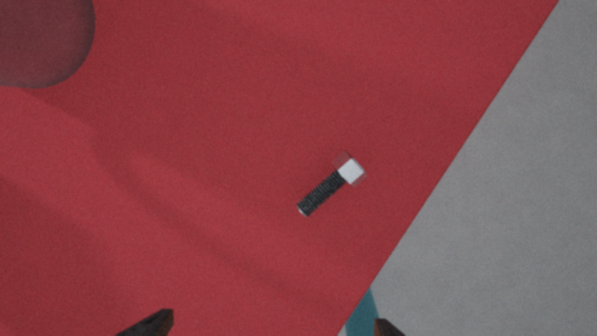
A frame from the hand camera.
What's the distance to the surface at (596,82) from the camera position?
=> 0.971 m
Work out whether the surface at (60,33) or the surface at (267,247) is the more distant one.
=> the surface at (267,247)
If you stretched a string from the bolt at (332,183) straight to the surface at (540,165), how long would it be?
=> 1.028 m
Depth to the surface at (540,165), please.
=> 1.012 m
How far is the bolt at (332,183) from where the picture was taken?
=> 0.219 m
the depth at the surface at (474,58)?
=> 0.216 m
